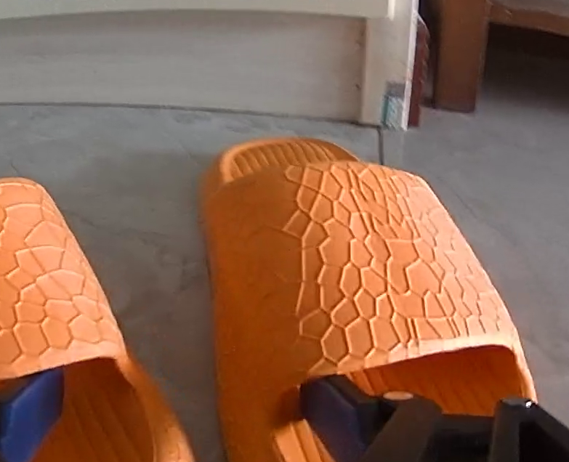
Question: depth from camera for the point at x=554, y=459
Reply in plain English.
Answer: Around 0.074 m.

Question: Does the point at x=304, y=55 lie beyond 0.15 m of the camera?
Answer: Yep

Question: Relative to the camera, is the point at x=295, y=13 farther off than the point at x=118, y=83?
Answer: Nope

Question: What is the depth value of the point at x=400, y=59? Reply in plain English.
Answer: I'd estimate 0.360 m.

